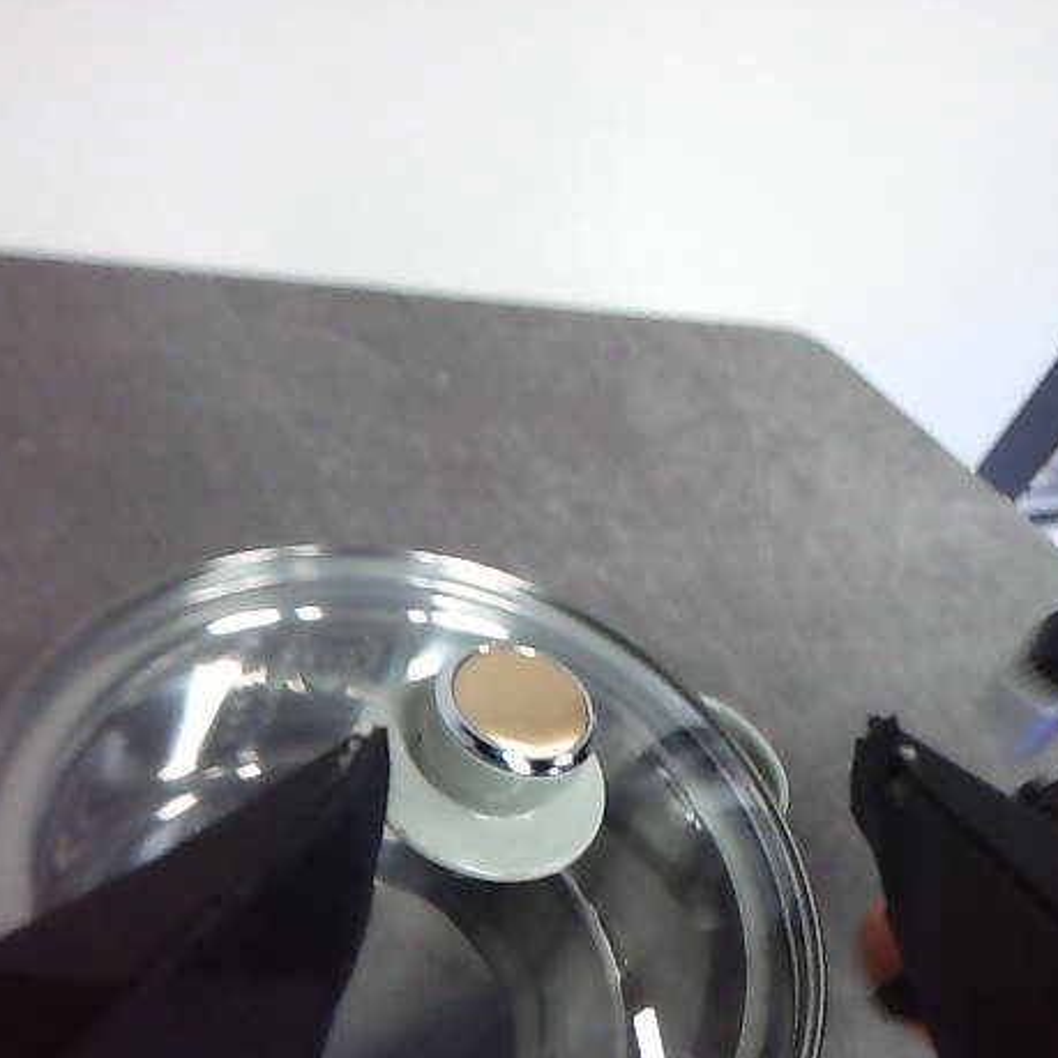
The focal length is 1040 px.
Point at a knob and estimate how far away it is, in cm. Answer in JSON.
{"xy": [517, 711], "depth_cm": 27.5}
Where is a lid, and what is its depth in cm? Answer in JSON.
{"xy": [282, 706], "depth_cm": 36.0}
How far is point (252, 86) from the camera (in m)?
0.701
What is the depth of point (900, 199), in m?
1.139
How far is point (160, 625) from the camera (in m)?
0.325
